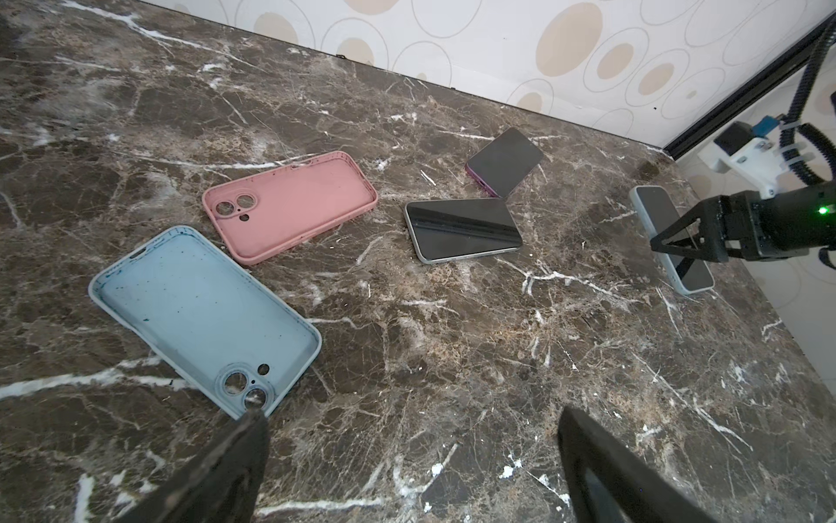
Prompt: If this photo were printed on thin paper and viewed from the back against a light, which side would the blue case located at 230,336 be on, right or left?
Response: Right.

Prompt: To turn away from the blue case located at 230,336, should the wrist camera pan left or right?
Response: Right.

